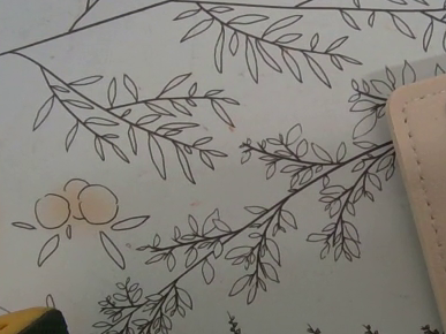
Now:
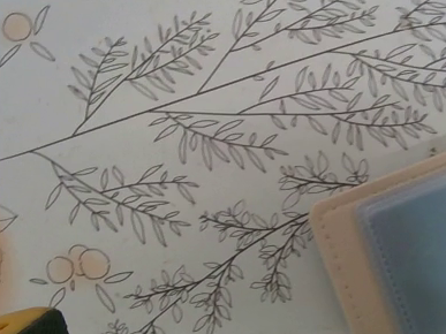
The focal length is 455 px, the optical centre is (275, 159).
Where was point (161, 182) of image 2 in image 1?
[189, 97]
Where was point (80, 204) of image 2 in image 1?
[79, 124]
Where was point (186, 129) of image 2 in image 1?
[224, 26]
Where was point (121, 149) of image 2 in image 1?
[135, 51]
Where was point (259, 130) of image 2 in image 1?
[324, 30]
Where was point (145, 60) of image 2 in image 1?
out of view
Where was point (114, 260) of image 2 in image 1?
[125, 200]
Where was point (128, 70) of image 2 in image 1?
out of view
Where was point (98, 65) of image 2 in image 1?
out of view
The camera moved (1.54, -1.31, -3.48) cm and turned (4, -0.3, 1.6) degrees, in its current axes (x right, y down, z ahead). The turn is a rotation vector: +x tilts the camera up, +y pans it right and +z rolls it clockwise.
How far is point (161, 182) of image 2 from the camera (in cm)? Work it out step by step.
In image 1: (189, 97)
Lens distortion: small
Without the rotation = (189, 97) rotated by (-4, 0.3, -1.6) degrees = (191, 132)
Shift in y = 132 − 182 = -50 px
Pixels from centre = 132 − 159 = -27 px
Depth = (focal length × move down − pixels from centre × move ahead) / shift = (455 × (-1.31) − (-27) × (-3.48)) / (-50) = (-596.05 − 93.96) / (-50) = -690.01 / (-50) = 13.8 cm
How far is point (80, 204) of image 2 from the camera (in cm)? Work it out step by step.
In image 1: (79, 124)
Lens distortion: small
Without the rotation = (79, 124) rotated by (-4, 0.3, -1.6) degrees = (82, 161)
Shift in y = 161 − 204 = -43 px
Pixels from centre = 161 − 159 = 2 px
Depth = (focal length × move down − pixels from centre × move ahead) / shift = (455 × (-1.31) − 2 × (-3.48)) / (-43) = (-596.05 − (-6.96)) / (-43) = -589.09 / (-43) = 13.7 cm
